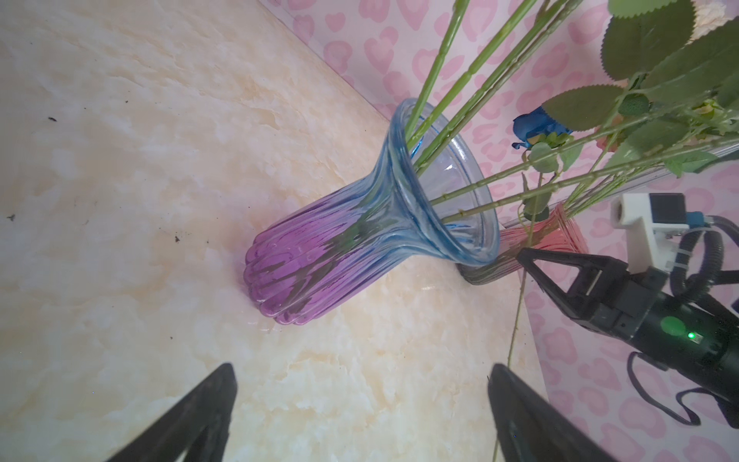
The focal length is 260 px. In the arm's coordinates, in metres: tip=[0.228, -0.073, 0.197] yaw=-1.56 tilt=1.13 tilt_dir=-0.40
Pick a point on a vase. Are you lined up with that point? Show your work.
Vase: pixel (324, 252)
Spot straight below the gripper: (208, 385)
Offset right in the picture ≈ 0.025 m
Offset up in the picture ≈ 0.080 m
Picture right, in the arm's axes = (cos(yaw), sin(yaw)) = (cos(-1.56), sin(-1.56)) = (0.011, -1.000)
Picture up, in the arm's axes = (-sin(yaw), cos(yaw)) = (1.000, 0.011)
Move = offset right * picture right + offset up * picture up = 0.025 * (0.011, -1.000) + 0.080 * (1.000, 0.011) = (0.080, -0.024) m
New position = tip + move = (0.228, -0.073) + (0.080, -0.024) = (0.308, -0.097) m
Length of the move = sqrt(0.080^2 + (-0.024)^2) = 0.084 m
Lined up (within 0.02 m)? 0.084 >= 0.02, so no
